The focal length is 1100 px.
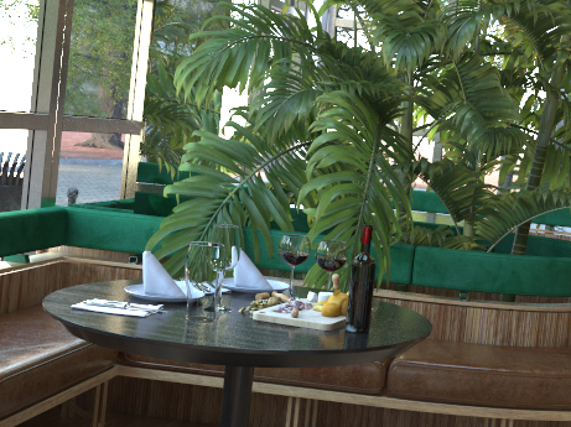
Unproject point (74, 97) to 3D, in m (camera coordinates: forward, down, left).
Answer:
(5.01, -0.51, 0.89)

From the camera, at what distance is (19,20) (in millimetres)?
4760

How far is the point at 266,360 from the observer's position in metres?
2.81

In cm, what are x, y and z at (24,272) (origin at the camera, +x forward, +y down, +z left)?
(465, 23, 101)

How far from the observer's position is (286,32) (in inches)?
202

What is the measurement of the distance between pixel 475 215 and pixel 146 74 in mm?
1584

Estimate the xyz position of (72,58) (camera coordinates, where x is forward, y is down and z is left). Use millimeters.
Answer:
(5008, -673, 902)

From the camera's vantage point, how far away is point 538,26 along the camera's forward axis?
192 inches

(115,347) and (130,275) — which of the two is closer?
(115,347)

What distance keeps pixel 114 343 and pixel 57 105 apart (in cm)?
235

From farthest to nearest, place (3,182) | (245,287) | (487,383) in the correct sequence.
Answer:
(3,182) > (487,383) > (245,287)

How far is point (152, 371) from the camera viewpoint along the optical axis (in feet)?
14.3

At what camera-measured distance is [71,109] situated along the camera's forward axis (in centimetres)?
502

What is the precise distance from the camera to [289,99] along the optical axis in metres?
4.71

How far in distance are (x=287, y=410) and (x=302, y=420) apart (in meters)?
0.45

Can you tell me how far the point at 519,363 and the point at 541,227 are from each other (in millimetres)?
4672

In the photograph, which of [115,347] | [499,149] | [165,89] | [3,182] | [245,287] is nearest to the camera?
[115,347]

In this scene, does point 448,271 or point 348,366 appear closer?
point 348,366

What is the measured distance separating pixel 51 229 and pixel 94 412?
793mm

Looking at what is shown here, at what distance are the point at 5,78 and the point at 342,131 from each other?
1.37 metres

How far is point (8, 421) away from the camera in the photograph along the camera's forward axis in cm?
361

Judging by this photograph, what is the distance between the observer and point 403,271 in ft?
15.0
